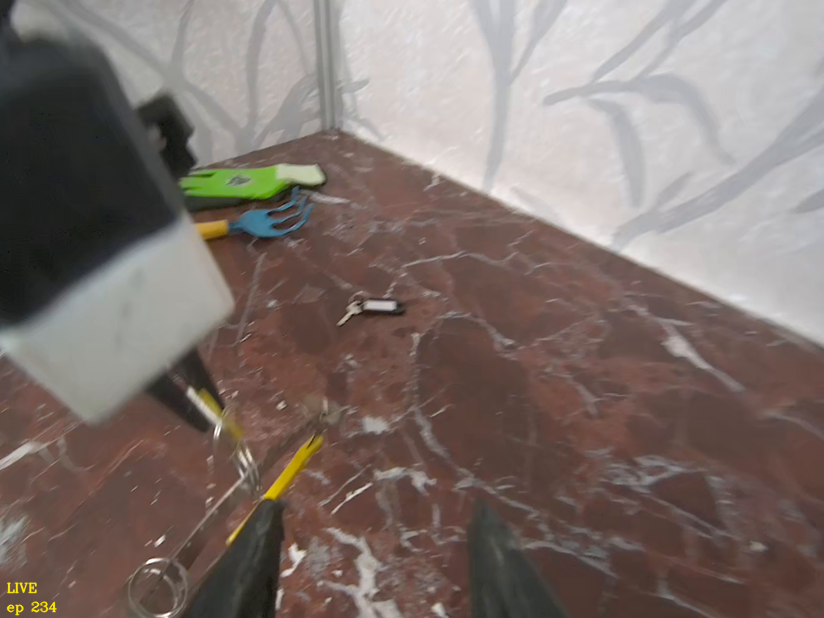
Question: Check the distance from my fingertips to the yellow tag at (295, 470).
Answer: 21.5cm

